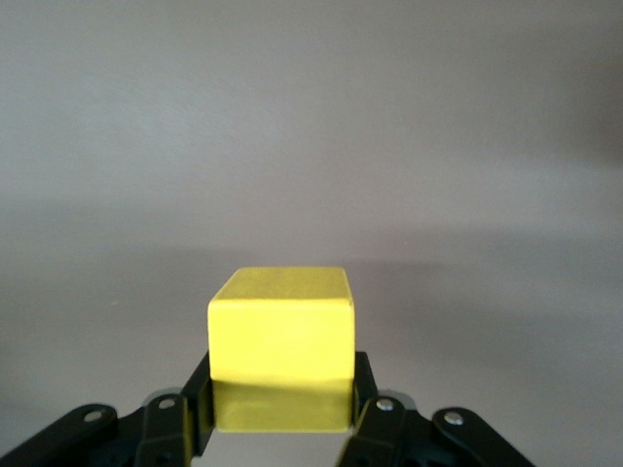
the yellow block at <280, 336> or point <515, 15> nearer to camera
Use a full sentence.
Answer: Of the yellow block at <280, 336> and point <515, 15>, the lower depth value goes to the yellow block at <280, 336>.
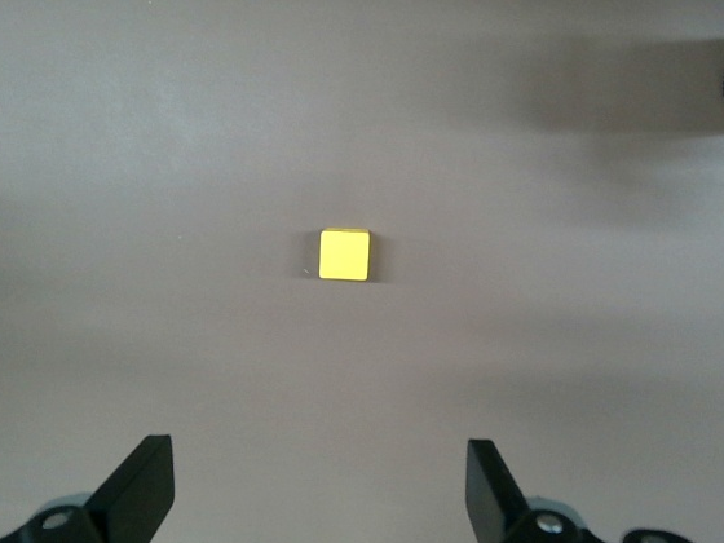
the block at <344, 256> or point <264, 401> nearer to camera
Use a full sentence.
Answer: Of the block at <344, 256> and point <264, 401>, the lower depth value goes to the block at <344, 256>.
